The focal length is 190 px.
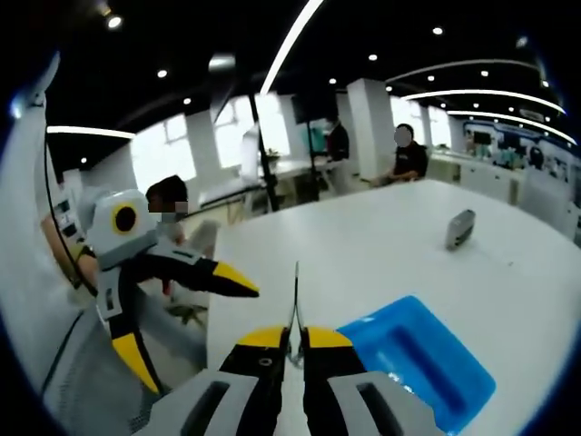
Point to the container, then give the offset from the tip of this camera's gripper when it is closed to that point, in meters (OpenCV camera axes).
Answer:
[418, 359], offset (0.144, 0.089, 0.030)

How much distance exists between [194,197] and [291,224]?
4.024m

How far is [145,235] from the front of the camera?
15.4 cm

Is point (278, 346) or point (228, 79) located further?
point (228, 79)

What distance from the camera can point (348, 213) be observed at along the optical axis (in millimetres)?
605

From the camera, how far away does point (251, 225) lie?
64.9 cm

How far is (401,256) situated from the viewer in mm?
354

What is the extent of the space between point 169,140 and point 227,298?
4.483m

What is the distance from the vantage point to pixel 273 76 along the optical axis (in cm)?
251.0

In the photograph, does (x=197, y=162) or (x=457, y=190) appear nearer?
(x=457, y=190)

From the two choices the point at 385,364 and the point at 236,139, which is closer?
the point at 385,364

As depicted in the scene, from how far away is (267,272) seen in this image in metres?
0.387

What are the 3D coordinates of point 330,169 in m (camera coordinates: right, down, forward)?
(0.463, -0.775, 2.264)

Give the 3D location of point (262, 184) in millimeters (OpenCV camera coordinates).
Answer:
(-127, -196, 775)

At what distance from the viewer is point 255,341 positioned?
7.8cm

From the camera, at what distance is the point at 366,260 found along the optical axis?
0.368m

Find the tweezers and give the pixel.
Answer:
(297, 294)

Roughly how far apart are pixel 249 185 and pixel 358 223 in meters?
0.457

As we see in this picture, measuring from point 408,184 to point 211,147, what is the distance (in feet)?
12.978
